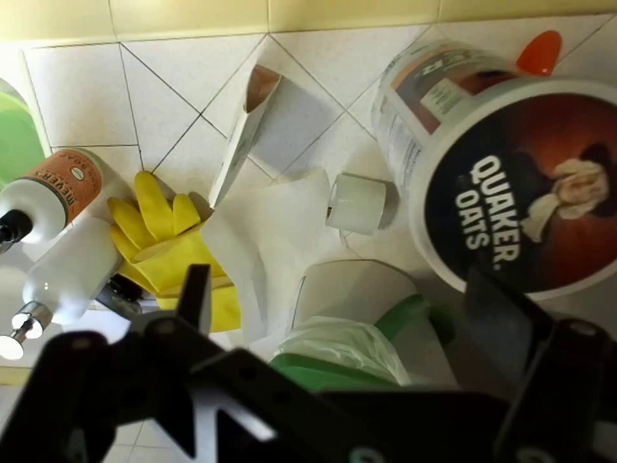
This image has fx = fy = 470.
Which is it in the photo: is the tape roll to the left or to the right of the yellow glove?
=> Right
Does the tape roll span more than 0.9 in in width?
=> Yes
